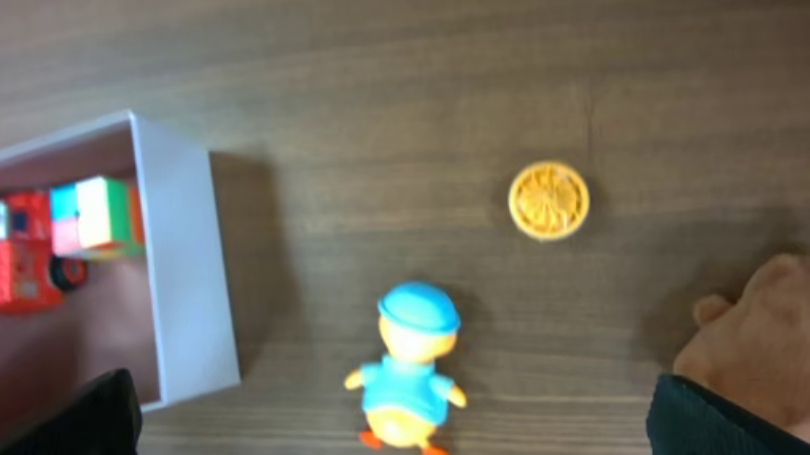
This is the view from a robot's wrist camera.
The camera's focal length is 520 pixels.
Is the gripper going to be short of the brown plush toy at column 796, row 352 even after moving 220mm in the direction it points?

No.

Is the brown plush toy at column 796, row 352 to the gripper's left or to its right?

Confirmed: right.

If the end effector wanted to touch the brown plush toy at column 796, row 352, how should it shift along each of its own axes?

It's 199mm to the right, 101mm down and 132mm forward in the gripper's frame.

